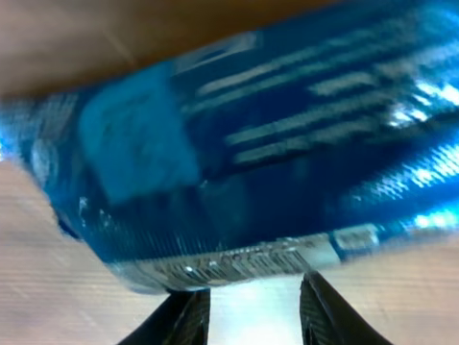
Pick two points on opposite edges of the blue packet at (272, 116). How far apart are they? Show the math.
Actual size: about 5.6 cm
Endpoints: (250, 31), (312, 268)
Apparent size = sqrt((312 - 250)^2 + (268 - 31)^2) = 245 px
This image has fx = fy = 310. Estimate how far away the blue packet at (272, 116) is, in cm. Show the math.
Depth = focal length * actual size / apparent size = 310 * 5.6 / 245 = 7.1 cm
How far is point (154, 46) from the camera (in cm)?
6.5
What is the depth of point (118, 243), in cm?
7.4
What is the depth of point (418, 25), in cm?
6.7
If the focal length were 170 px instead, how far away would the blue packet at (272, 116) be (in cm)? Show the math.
Depth = focal length * actual size / apparent size = 170 * 5.6 / 245 = 3.9 cm
